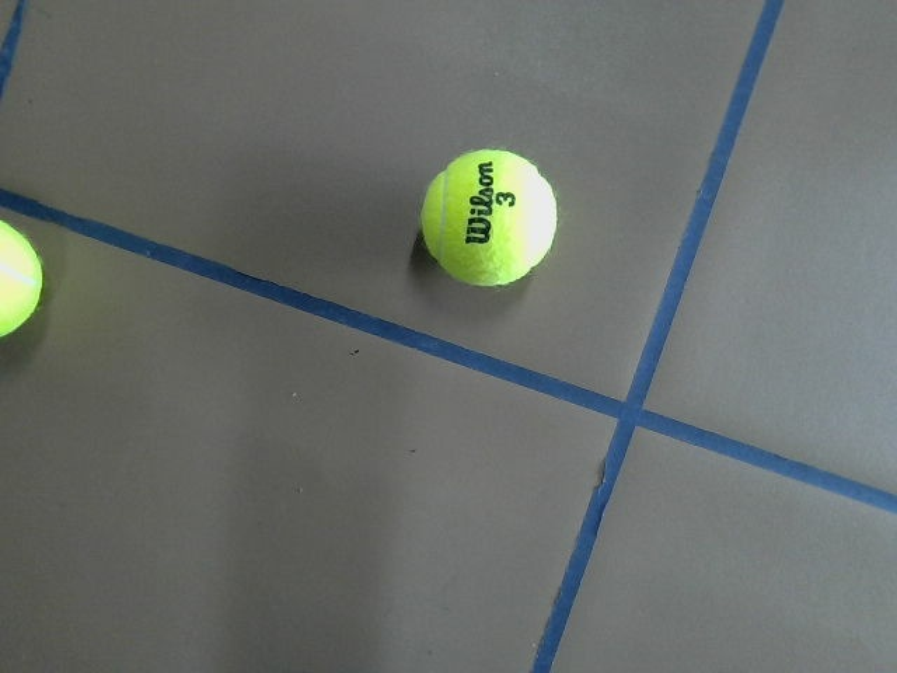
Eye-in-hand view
the tennis ball located at column 491, row 211 real width:
6.5 cm
the tennis ball located at column 491, row 211 depth (from camera):
30.2 cm
